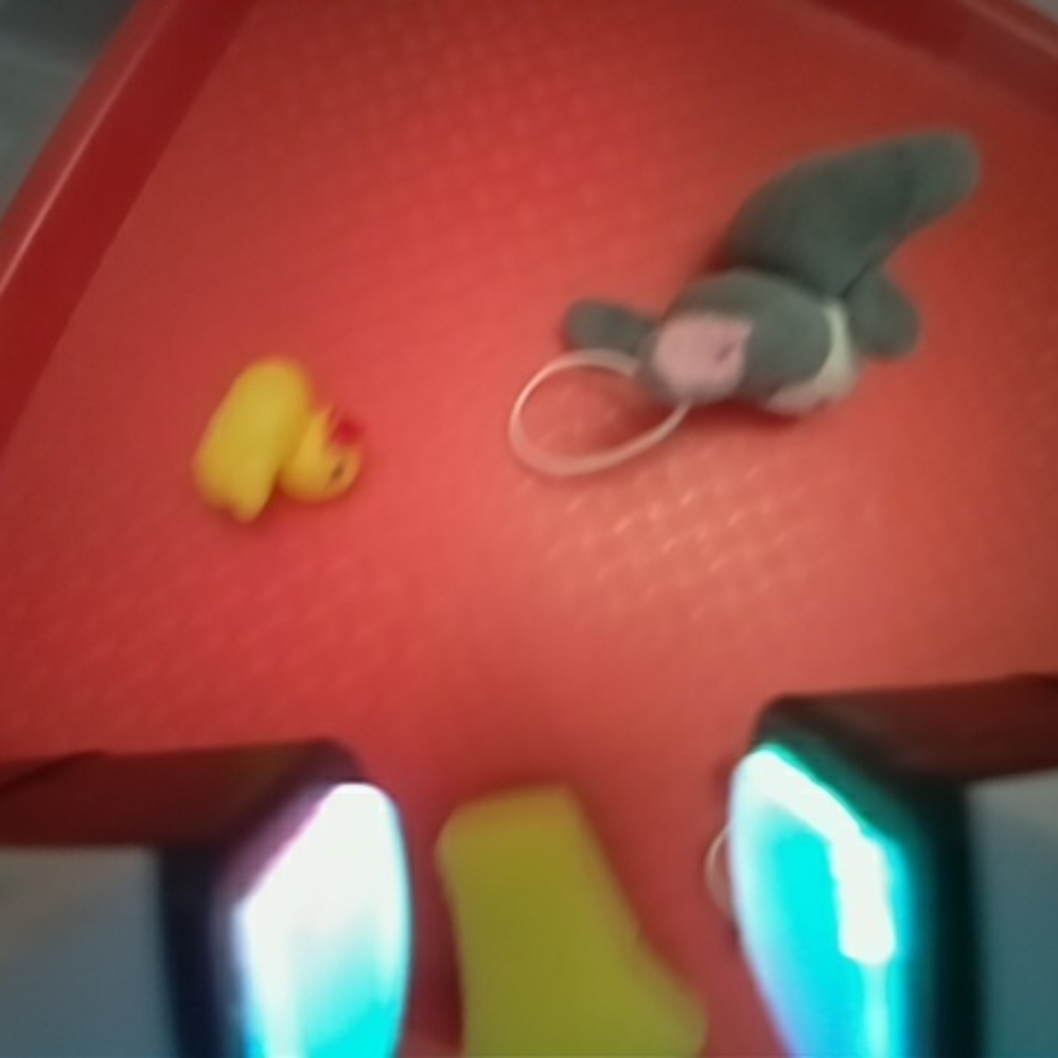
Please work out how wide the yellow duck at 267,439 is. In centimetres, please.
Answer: 2.8 cm
